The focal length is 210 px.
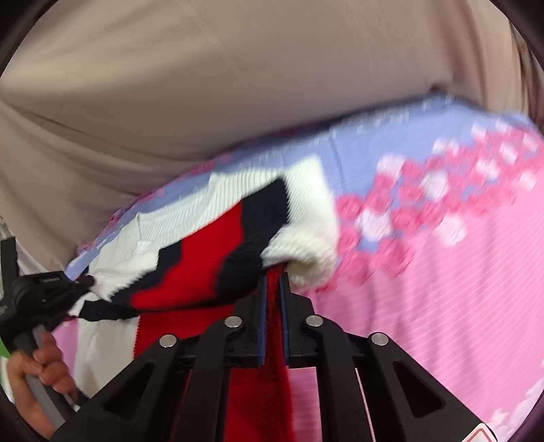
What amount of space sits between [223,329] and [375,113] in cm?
41.0

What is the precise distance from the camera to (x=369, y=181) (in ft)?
0.73

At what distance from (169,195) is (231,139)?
0.594ft

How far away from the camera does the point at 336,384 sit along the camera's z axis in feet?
0.16

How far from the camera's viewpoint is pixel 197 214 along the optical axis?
11.26 inches

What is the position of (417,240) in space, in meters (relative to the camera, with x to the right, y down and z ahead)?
(0.131, 0.010, 0.159)

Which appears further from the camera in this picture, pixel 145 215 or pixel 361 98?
pixel 145 215

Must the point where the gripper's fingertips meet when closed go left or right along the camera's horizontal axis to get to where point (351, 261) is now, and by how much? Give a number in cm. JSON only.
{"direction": "right", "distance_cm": 6.8}

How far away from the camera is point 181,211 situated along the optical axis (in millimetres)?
312

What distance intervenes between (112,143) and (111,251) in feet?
0.78

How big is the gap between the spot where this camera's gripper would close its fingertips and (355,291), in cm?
7.3

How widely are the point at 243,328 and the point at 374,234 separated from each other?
0.15m

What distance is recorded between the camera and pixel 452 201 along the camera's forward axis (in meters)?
0.16

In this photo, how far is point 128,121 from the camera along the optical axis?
0.29 meters

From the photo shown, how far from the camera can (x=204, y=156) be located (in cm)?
43.9

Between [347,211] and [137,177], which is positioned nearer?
[347,211]

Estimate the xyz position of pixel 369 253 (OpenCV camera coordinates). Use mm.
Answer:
(86, 21, 173)

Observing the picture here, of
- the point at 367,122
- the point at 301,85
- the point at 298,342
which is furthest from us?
the point at 367,122

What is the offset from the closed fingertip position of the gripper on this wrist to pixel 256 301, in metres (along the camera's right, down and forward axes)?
(-0.009, -0.002, -0.033)

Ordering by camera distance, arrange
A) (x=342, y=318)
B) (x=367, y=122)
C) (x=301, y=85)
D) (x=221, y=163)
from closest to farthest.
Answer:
(x=342, y=318) → (x=301, y=85) → (x=367, y=122) → (x=221, y=163)

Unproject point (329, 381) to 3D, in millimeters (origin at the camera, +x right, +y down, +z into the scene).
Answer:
(17, 46, 50)

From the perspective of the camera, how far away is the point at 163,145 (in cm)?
37.2

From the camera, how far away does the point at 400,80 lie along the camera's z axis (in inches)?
9.35

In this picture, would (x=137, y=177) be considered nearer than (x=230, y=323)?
No

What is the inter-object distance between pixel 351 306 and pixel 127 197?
635 mm

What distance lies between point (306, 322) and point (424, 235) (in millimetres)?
153

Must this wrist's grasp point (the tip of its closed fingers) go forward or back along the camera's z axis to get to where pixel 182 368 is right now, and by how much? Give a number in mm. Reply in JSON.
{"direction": "back", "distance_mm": 65}
